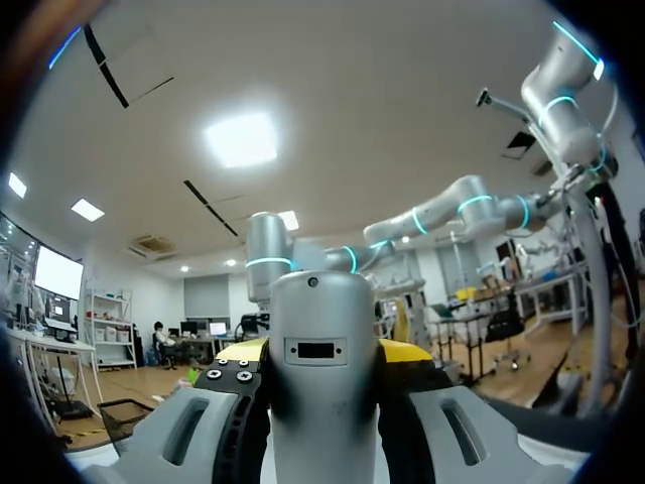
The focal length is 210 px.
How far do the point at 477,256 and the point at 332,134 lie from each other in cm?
476.9

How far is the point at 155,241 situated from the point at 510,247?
26.229 ft

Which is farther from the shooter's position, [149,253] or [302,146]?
[149,253]

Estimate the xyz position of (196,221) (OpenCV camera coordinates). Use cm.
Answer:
(-208.8, -44.6, 291.5)

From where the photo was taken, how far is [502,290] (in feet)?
9.400

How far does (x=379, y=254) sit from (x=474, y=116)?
2.275m

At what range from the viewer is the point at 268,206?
296.4cm

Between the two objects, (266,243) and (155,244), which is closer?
(266,243)

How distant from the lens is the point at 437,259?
4.703 metres

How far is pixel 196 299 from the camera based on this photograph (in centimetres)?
479.6

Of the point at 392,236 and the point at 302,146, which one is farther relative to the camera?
the point at 302,146

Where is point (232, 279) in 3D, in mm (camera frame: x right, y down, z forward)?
(-2401, 767, 4981)

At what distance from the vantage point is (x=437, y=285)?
4.522 metres

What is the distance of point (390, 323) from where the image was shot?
14.442 ft

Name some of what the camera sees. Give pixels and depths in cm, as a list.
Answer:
- probe [325,383]: 7.1 cm

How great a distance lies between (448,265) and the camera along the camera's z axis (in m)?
4.536

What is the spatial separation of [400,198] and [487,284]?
7.838ft

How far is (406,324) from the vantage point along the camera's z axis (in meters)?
4.077
